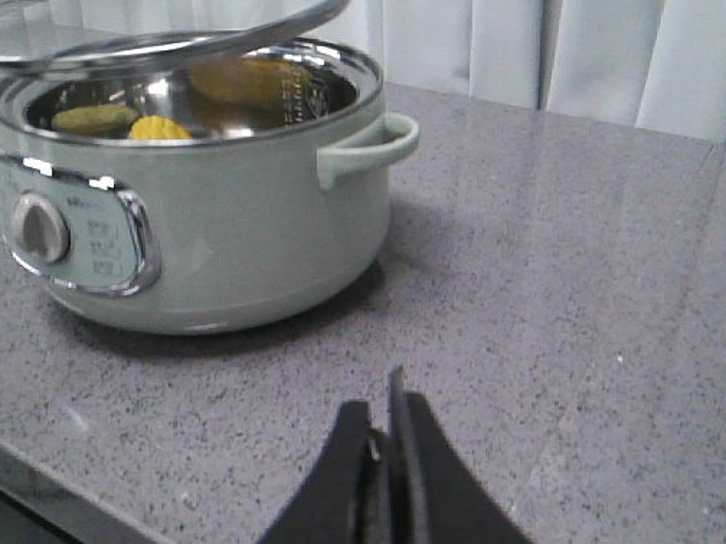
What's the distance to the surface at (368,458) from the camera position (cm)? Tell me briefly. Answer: Depth: 9.3 centimeters.
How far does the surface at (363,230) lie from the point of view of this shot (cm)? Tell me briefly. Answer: Estimated at 43.8 centimeters.
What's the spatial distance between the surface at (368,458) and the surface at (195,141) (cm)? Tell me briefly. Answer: It comes to 28.9 centimeters.
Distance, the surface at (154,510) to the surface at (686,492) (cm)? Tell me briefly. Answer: approx 24.7 centimeters
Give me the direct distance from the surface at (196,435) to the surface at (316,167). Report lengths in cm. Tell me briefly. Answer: ~15.4 centimeters
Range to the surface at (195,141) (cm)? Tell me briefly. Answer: I'd say 35.5 centimeters.
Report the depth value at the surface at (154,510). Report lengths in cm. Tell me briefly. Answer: Maybe 32.9 centimeters.
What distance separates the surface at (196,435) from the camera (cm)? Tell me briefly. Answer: Approximately 36.8 centimeters.
